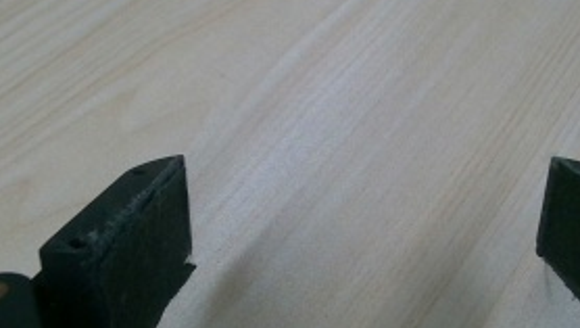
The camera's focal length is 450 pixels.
**What's the z-distance of point (107, 287) from the camera?
1: 11 in
2: 5 in
3: 1 in
4: 3 in**
4

**What's the depth of point (334, 260) in this frame?
1: 5 in
2: 3 in**
1

**Where along the depth axis is point (176, 21), counting from the camera?
1: 6 in
2: 19 in
3: 4 in
4: 11 in**
1

**How far does the camera sit from point (339, 182)?
1: 5 in
2: 10 in**
1

